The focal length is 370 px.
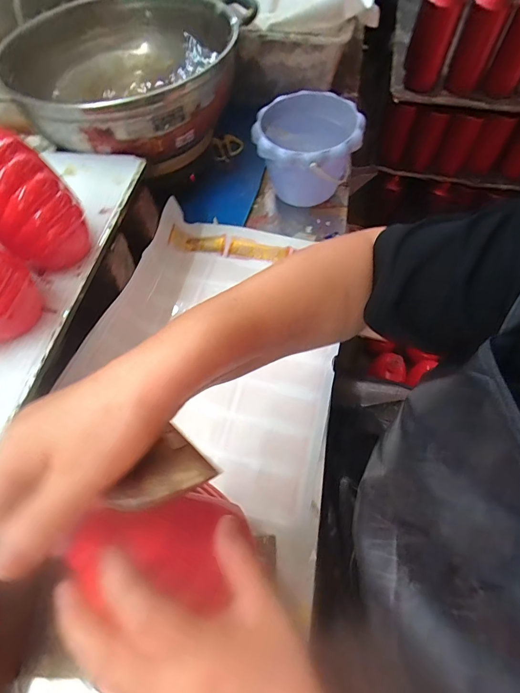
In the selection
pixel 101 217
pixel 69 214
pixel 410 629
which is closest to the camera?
pixel 410 629

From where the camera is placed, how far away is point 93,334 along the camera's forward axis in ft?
1.492

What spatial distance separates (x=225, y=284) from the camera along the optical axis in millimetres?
544

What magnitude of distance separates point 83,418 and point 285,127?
1.951 ft

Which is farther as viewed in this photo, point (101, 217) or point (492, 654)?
point (101, 217)

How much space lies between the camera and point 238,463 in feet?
1.399

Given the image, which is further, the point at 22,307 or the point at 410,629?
the point at 22,307

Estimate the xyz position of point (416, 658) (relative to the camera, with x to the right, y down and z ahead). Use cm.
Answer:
(8.9, 17.8, 21.3)

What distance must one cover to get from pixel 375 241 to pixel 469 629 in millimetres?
264

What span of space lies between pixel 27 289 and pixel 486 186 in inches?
52.93

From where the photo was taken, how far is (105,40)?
58.4cm

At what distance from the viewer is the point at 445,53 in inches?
46.75

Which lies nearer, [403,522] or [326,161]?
[403,522]

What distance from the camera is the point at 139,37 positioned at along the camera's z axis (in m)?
0.568

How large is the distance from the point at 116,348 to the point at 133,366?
29.6 cm

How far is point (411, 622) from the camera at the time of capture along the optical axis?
0.222 m

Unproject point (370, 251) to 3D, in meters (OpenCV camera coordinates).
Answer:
(0.089, -0.077, 0.303)

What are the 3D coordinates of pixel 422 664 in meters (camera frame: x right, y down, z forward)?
(0.091, 0.178, 0.210)

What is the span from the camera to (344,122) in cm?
56.1

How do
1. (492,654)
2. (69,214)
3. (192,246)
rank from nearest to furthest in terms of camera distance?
1. (492,654)
2. (69,214)
3. (192,246)

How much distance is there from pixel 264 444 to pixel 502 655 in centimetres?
28.1

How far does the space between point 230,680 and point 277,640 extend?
32 millimetres

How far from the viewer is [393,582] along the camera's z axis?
0.242m
